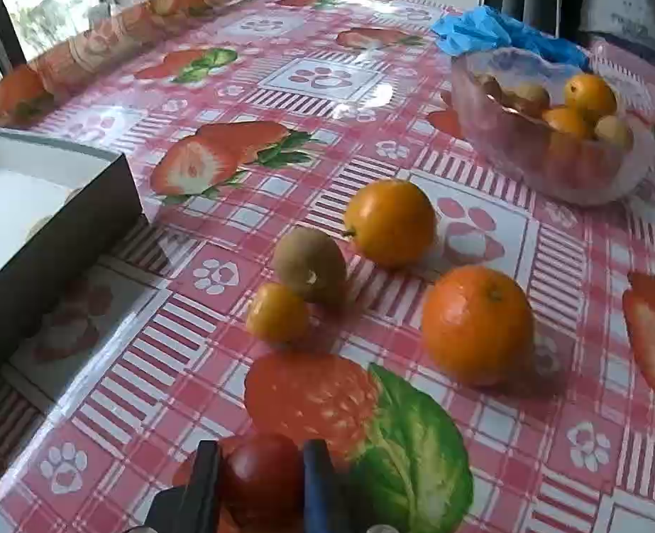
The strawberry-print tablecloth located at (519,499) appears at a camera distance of 11.3 centimeters.
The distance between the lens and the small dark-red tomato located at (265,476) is 10.0 centimeters.
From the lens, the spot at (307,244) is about 15.1 centimeters away.
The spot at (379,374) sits 14.3 centimeters from the camera.
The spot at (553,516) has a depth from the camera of 10.8 centimeters.
